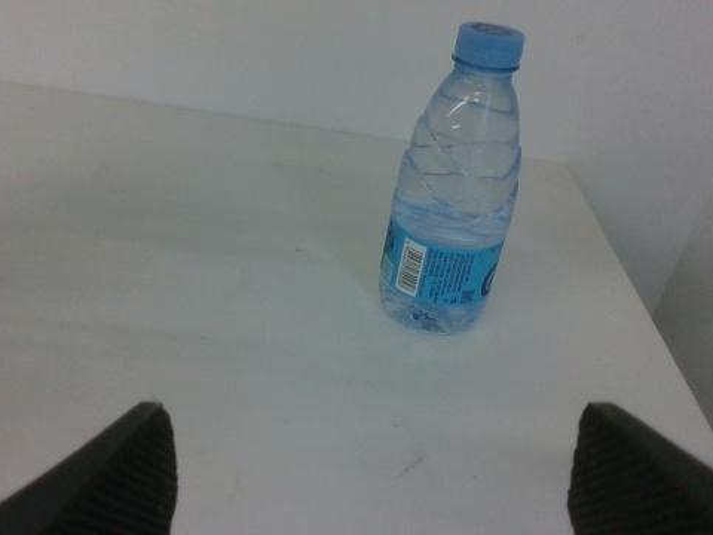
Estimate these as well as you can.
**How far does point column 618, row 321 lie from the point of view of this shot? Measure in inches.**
Roughly 17.1 in.

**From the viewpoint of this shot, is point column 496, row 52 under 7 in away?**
No.

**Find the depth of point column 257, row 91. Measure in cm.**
That's 62.0 cm.

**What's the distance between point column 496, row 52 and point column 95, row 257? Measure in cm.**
Close to 26.0 cm.

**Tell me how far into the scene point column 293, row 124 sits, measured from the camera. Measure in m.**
I'd estimate 0.633 m.

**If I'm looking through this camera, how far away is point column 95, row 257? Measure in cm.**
Approximately 40.7 cm.

